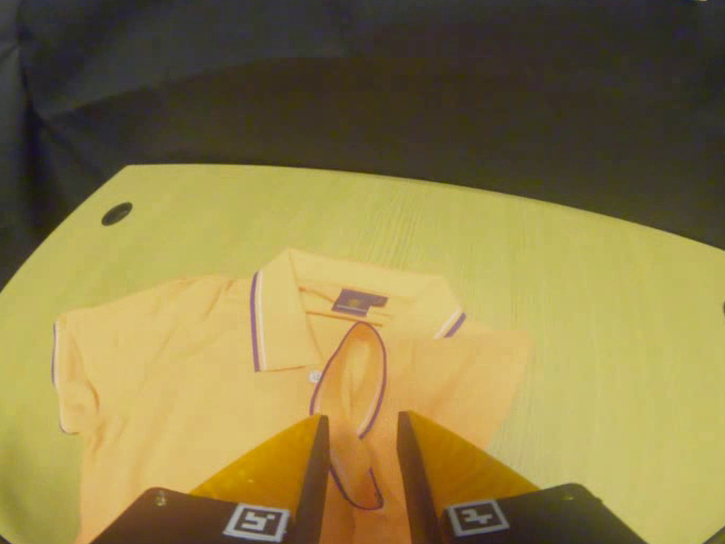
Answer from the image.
Q: Which one is less deep in the scene, the spot at 279,259 or the spot at 117,228?
A: spot at 279,259
Q: Please give distance of the spot at 207,133 from the spot at 157,100. I need it in cm. Leave out the unit.
A: 10.3
Q: How far do you reckon the spot at 117,228 is from the spot at 458,323? I need it in cm. Leave out the unit.
A: 41.8
